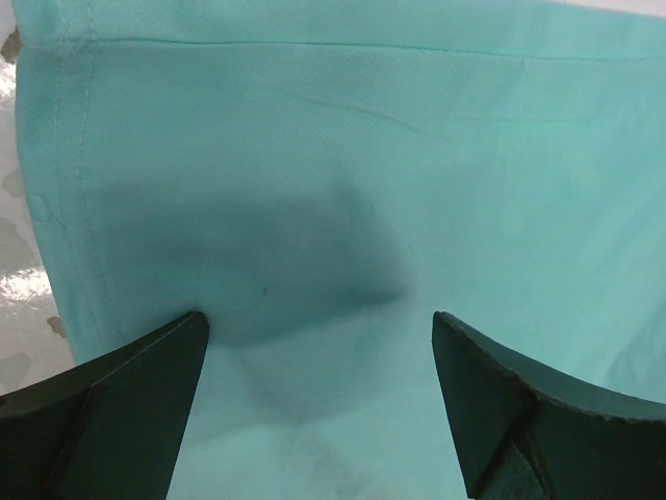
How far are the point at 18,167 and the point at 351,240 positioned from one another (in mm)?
107

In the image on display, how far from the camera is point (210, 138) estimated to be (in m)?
0.127

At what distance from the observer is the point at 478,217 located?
0.584 ft

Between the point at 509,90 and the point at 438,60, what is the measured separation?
0.116ft

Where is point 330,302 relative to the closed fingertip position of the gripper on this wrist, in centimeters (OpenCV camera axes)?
(0.4, -0.4, 1.7)

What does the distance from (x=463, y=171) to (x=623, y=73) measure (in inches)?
3.51

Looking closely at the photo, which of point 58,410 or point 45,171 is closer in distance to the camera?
point 58,410

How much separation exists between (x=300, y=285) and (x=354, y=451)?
0.100 meters

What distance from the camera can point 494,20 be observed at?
149 mm

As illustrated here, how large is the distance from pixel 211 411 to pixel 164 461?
0.054 meters

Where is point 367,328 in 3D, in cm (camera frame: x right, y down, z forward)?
(1.2, 3.3, 17.7)

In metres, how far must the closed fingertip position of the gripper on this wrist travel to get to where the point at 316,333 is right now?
0.023

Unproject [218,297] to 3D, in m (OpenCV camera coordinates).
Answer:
(-0.044, 0.016, 0.147)

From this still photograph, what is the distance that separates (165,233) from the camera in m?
0.132

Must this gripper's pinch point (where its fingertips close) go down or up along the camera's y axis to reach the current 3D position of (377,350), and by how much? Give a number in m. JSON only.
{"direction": "down", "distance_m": 0.019}

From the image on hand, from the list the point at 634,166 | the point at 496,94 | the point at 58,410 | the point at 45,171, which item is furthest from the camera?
the point at 634,166

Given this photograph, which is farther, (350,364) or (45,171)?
(350,364)

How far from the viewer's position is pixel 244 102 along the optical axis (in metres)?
0.128

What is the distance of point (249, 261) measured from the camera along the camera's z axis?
14.6 centimetres

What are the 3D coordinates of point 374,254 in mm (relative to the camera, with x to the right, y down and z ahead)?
(14, 1, 163)

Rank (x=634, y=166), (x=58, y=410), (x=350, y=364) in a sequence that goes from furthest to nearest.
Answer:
(x=634, y=166), (x=350, y=364), (x=58, y=410)

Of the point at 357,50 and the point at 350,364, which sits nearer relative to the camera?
the point at 357,50

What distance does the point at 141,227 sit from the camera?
0.128m

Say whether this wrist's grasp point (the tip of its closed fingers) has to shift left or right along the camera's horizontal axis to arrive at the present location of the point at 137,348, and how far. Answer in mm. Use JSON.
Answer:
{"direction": "left", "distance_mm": 44}

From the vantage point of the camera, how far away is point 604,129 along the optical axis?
18.7 cm

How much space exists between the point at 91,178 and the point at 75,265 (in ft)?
0.096

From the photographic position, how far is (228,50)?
0.399 ft
